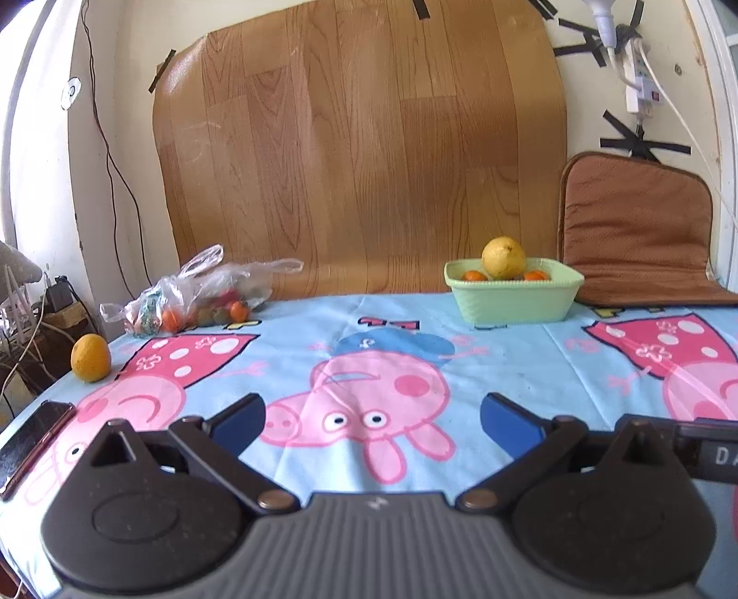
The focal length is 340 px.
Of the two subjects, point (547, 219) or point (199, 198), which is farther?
point (199, 198)

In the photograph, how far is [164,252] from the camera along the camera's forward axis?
646 mm

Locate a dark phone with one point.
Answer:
(32, 437)

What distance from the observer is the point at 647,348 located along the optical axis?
0.923 ft

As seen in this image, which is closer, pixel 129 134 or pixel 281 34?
pixel 281 34

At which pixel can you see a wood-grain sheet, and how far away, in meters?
[359,151], 0.511 meters

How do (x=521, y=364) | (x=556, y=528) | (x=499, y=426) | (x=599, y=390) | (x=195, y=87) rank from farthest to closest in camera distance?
(x=195, y=87), (x=521, y=364), (x=599, y=390), (x=499, y=426), (x=556, y=528)

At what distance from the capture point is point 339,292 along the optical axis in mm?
587

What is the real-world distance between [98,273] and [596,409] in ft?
2.83

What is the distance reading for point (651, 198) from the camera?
0.44 metres

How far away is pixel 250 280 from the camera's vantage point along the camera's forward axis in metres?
0.52

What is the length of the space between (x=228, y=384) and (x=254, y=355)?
6.3cm

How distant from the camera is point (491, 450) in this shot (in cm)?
20.8

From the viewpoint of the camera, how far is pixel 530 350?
32.2cm

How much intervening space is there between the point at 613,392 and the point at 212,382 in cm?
38.2

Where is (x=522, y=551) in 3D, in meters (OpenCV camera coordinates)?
(0.024, 0.039, 0.044)

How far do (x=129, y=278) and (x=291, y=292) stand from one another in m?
0.43

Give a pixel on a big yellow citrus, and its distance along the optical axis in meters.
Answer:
(503, 258), 0.457 meters

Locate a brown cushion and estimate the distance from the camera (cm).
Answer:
(637, 231), 46.8 cm

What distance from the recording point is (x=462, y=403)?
0.26 metres

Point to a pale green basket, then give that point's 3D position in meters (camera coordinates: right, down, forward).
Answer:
(512, 300), at (0.151, -0.019, 0.366)

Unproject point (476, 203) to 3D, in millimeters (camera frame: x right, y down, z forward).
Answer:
(161, -185, 526)

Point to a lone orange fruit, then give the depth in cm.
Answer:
(90, 358), 32.5 cm
